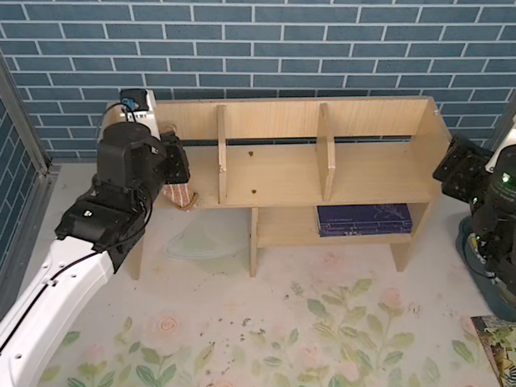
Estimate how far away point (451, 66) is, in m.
1.05
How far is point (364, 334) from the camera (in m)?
0.93
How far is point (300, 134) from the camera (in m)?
0.88
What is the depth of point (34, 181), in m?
1.25
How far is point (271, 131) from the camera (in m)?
0.87
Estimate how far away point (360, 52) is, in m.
1.02
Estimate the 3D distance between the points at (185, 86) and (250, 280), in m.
0.47
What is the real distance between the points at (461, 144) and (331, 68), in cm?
53.6
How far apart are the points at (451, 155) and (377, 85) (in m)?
0.55
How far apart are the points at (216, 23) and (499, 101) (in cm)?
70.8
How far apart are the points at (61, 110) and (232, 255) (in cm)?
55.4
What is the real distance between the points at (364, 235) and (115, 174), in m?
0.55
